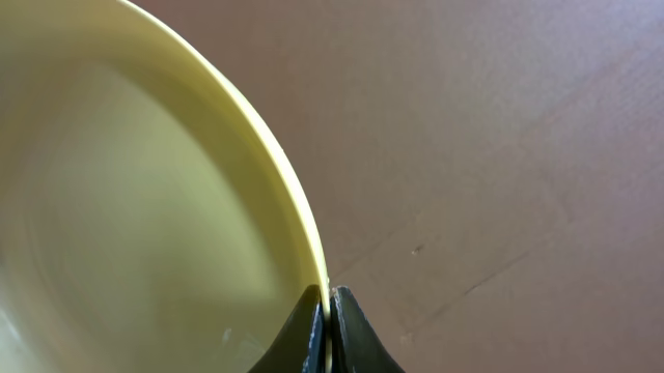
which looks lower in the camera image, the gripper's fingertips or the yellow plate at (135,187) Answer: The gripper's fingertips.
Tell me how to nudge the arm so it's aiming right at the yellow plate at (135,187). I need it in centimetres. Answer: 7.7 to the left, 1.6 up
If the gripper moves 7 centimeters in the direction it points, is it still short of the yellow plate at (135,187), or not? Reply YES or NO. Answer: NO.
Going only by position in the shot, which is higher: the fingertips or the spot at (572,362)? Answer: The fingertips.
